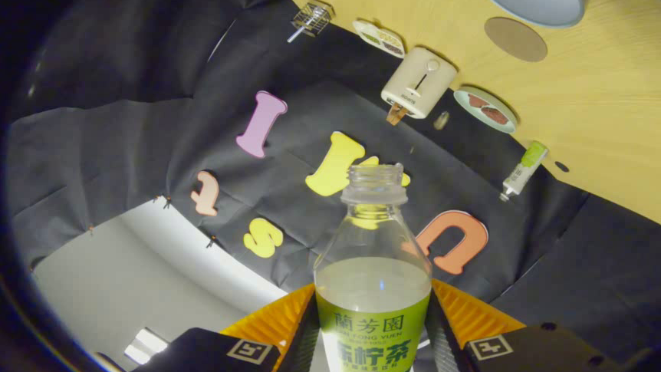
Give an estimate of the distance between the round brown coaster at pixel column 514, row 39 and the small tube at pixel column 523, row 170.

Around 17 inches.

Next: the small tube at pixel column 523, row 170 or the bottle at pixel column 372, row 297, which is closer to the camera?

The bottle.

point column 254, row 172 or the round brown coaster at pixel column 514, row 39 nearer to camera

The round brown coaster at pixel column 514, row 39.

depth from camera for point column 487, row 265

Around 34 inches.

